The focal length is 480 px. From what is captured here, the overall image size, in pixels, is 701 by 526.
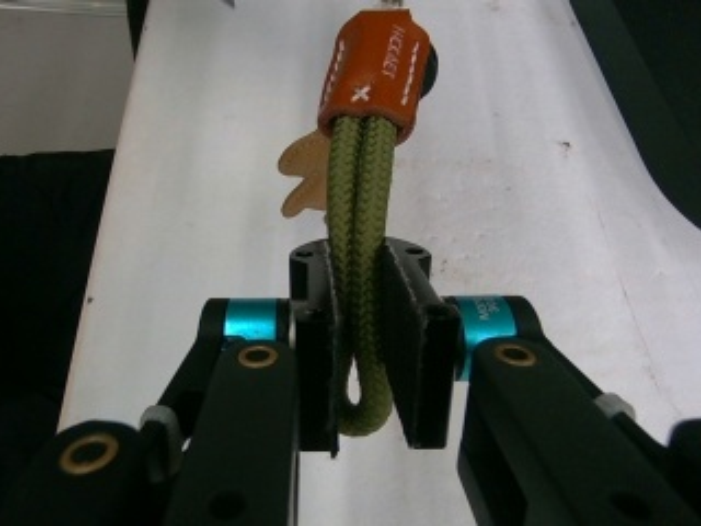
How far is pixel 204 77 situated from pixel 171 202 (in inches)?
3.73

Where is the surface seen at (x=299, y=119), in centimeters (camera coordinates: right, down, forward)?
(-3.1, -8.5, 27.9)

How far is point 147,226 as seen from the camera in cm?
23.5

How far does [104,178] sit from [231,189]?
0.805 ft

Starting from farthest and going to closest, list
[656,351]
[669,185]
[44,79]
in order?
[44,79]
[669,185]
[656,351]

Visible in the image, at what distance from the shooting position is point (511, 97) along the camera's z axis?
0.305 meters

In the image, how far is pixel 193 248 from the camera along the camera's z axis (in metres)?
0.232

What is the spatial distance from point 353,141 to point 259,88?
223mm

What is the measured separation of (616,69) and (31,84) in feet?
4.521

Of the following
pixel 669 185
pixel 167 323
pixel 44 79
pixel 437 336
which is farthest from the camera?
pixel 44 79

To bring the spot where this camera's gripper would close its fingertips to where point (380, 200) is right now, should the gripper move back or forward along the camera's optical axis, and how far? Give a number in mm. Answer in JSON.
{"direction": "back", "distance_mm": 23}

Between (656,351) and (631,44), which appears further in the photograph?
(631,44)

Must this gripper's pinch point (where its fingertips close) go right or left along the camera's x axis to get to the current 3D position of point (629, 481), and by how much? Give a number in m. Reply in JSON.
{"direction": "right", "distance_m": 0.030}

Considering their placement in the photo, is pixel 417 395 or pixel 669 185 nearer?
pixel 417 395

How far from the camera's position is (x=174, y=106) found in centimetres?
27.4

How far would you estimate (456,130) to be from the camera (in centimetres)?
28.8

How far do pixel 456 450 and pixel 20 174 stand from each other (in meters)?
0.439

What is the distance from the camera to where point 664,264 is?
25.8 cm

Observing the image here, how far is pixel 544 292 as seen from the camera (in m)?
0.242

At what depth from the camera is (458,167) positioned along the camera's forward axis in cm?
27.4

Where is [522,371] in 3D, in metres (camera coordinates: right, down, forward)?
(0.023, 0.015, 0.068)

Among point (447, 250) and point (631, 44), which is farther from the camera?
point (631, 44)

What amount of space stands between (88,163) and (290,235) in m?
0.307

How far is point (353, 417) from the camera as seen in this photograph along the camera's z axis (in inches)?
3.91

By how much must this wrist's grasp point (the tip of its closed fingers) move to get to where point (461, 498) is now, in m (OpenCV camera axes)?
(0.045, 0.087, 0.081)

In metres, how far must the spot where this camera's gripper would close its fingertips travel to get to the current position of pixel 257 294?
0.120

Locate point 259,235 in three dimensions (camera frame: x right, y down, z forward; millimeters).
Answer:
(-47, -14, 240)
